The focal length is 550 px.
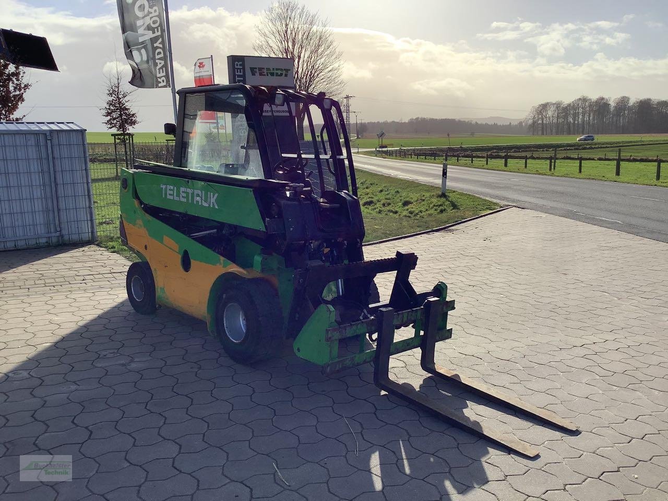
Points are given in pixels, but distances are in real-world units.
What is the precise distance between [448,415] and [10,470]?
3087mm

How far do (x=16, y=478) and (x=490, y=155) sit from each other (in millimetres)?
45823

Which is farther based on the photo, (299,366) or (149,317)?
(149,317)

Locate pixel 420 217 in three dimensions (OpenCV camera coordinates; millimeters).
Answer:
(2355, -898, 15016)

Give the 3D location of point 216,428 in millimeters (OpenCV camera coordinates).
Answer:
(-890, 1348, 4191)

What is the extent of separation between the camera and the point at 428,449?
396 cm

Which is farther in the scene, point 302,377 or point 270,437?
point 302,377

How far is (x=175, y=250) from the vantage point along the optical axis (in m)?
6.07

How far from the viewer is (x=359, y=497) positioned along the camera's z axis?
3.38m

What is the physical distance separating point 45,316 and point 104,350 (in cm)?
160

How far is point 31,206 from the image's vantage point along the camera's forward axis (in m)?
10.8

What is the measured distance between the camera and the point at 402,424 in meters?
4.32

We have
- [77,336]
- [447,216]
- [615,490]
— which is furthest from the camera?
[447,216]

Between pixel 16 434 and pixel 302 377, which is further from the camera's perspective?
pixel 302 377

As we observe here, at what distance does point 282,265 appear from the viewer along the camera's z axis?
5.25m

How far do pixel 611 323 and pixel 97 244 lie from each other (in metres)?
9.38

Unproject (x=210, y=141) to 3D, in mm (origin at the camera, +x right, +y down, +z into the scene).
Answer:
(-1288, -1141, 5781)

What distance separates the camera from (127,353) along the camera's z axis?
570cm

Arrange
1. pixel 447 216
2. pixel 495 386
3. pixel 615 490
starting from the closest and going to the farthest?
pixel 615 490
pixel 495 386
pixel 447 216

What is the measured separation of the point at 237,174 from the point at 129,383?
7.17ft

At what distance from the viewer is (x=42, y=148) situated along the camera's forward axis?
10.7m

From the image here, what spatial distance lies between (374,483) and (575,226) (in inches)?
439

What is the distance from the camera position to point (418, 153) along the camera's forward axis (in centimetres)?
6103
